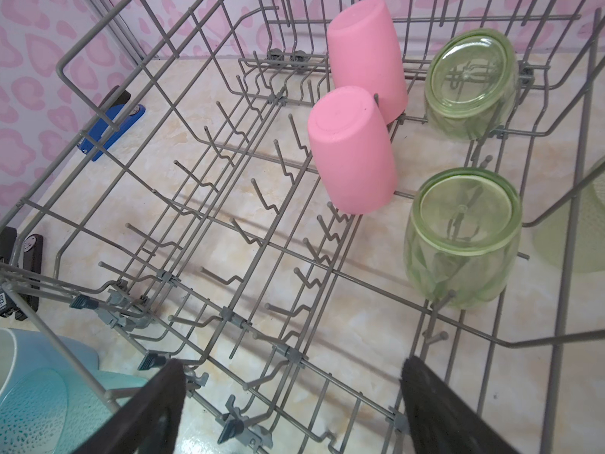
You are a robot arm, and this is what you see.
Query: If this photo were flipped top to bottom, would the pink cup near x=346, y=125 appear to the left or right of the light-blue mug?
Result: right
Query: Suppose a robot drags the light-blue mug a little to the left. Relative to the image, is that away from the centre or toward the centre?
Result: away from the centre
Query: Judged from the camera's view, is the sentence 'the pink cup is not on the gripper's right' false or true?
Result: false
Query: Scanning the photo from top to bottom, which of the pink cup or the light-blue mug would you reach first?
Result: the pink cup
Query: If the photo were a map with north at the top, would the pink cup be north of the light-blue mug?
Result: yes
